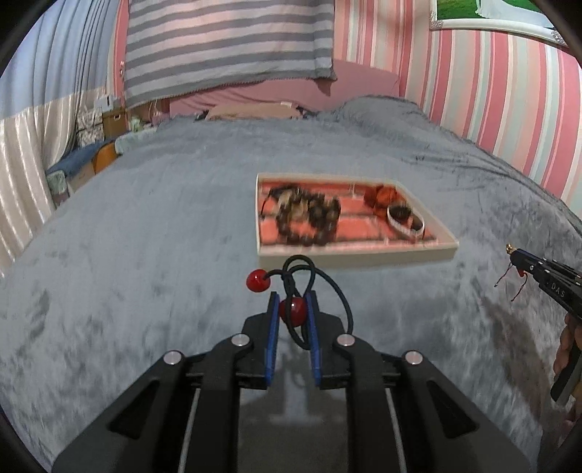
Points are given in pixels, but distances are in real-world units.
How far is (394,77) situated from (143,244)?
2280mm

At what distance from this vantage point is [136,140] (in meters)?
1.315

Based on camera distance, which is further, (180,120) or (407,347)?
(180,120)

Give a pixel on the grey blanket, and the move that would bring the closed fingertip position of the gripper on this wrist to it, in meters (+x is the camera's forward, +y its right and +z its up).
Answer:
[146, 255], offset (0.151, -0.216, 0.010)

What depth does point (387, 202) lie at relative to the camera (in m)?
0.392

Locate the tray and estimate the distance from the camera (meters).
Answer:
(364, 254), 0.279 meters

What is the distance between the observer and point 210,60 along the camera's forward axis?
1.230 metres

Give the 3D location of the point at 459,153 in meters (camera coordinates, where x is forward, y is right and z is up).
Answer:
(0.621, 0.631, 0.319)

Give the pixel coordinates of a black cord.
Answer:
(343, 295)

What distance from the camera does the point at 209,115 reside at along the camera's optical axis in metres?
1.343

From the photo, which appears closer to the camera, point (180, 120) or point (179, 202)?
point (179, 202)

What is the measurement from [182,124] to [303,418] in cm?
148.0

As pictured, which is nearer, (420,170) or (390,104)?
(420,170)

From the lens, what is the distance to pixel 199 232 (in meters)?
0.335

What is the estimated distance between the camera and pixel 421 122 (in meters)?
1.204

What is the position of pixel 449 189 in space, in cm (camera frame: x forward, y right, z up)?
(54.8, 48.1, 15.1)

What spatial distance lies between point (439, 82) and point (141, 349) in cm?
204.6

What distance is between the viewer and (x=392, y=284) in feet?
0.896

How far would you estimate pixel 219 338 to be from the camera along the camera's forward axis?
0.199 metres

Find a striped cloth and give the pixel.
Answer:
(229, 47)

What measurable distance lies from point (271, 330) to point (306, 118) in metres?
1.629

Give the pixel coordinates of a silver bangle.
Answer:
[406,220]
